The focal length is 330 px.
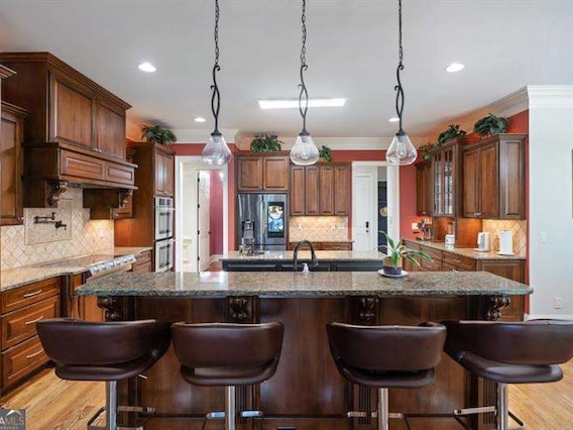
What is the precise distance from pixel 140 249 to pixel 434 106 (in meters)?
4.54

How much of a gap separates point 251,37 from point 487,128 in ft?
11.1

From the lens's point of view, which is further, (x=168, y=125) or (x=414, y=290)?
(x=168, y=125)

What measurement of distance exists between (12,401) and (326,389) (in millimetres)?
2409

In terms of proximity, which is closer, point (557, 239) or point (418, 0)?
point (418, 0)

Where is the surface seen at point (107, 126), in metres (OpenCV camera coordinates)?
(-2.15, -1.06, 3.99)

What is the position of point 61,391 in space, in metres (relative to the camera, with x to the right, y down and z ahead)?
(-1.83, 1.43, 2.69)

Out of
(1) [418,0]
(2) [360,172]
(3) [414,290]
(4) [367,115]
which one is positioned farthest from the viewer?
(2) [360,172]

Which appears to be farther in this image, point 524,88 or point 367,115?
point 367,115

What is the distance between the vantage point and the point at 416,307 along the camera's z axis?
207 centimetres

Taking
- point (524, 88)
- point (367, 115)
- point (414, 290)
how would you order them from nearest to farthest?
point (414, 290) → point (524, 88) → point (367, 115)

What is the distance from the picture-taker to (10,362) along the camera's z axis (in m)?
2.53

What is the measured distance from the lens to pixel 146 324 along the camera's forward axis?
5.16 ft

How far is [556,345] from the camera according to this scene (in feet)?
4.89

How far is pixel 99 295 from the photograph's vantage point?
1861 millimetres

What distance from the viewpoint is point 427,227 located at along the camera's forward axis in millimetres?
6262

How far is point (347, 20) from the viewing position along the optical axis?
2519mm

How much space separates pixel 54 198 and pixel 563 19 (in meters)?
4.51

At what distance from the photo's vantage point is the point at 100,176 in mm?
3671

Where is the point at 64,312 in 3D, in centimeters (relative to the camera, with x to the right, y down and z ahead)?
(-206, 90, 307)

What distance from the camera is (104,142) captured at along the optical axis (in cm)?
392

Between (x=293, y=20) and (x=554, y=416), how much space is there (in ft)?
11.3

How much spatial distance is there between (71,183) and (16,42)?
1.32m
